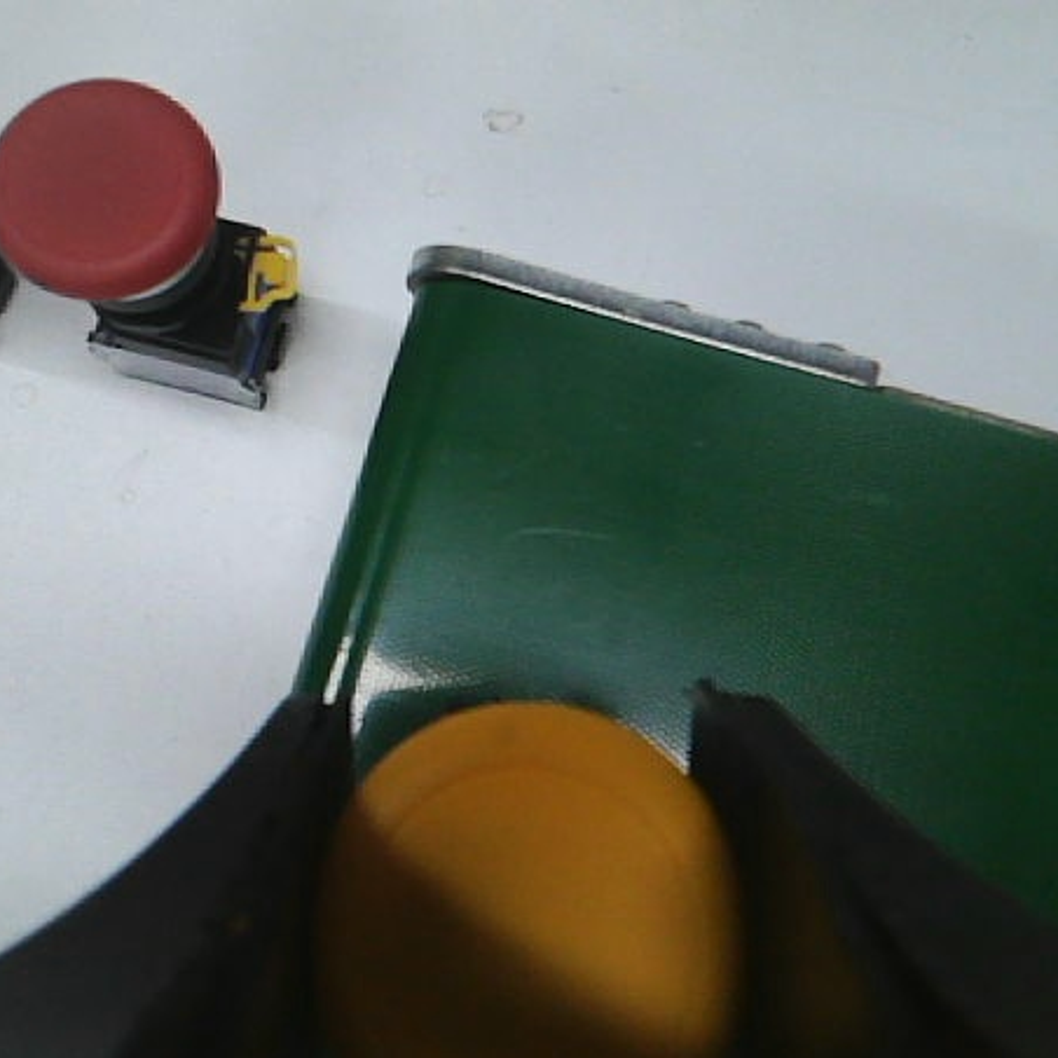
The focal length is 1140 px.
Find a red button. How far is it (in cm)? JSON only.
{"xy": [101, 176], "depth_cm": 18.7}
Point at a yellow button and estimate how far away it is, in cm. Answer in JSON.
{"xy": [527, 907], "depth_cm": 10.0}
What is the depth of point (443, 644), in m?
0.18
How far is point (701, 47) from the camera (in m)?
0.28
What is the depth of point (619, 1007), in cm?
9.7
